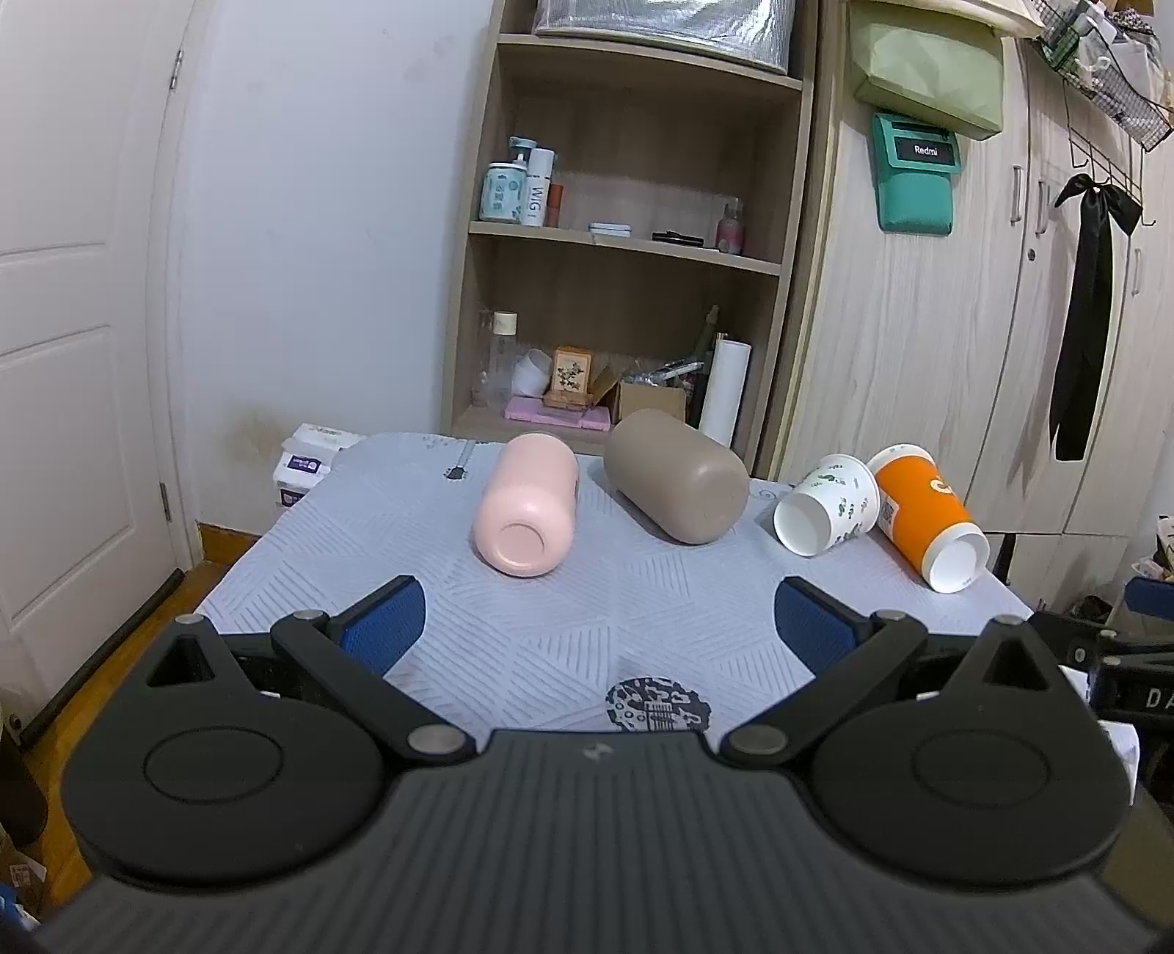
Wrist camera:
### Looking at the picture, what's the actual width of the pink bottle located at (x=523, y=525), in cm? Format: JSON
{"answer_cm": 5.5}

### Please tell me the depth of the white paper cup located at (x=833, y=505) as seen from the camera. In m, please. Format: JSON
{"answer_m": 0.390}

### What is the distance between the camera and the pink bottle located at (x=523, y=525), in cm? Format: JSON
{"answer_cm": 31.2}

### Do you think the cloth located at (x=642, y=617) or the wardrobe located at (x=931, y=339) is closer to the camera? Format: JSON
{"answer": "cloth"}

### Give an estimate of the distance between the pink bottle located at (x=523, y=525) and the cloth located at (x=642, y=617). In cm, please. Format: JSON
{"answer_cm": 8.8}

